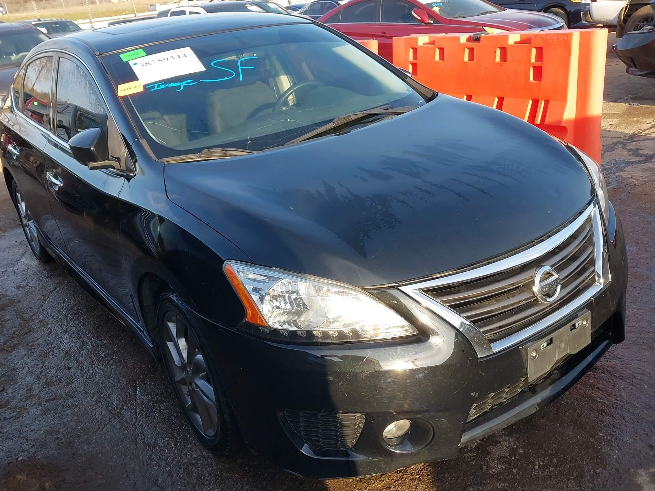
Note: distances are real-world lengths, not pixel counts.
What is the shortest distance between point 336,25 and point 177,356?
30.3 ft

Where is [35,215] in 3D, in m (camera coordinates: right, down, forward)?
(-2.05, -0.21, 4.31)

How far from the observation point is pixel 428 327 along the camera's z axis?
1.93 m

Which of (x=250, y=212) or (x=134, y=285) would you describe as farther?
(x=134, y=285)

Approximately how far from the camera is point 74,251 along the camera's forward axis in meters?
3.56

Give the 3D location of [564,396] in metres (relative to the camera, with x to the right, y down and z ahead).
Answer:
(1.03, 0.65, 2.74)

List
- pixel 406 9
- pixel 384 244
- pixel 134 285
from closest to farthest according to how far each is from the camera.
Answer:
pixel 384 244 < pixel 134 285 < pixel 406 9

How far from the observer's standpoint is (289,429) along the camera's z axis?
6.83 feet

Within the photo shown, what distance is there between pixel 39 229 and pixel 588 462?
12.4 feet

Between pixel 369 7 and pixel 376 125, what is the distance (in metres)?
8.10

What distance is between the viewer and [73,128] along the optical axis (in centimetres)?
327

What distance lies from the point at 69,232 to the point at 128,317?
80cm

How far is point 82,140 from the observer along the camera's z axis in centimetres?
272

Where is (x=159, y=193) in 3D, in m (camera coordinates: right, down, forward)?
(-0.67, -0.21, 2.48)

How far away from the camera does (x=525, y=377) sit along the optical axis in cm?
209

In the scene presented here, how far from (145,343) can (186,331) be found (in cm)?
52

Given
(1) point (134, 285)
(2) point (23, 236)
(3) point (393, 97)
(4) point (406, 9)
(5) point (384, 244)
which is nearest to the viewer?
(5) point (384, 244)

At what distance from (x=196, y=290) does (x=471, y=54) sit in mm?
4391

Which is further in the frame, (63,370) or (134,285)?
(63,370)

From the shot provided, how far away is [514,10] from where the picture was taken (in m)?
10.0

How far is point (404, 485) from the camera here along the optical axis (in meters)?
2.41

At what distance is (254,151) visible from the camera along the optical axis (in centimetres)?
271

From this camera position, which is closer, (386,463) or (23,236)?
(386,463)
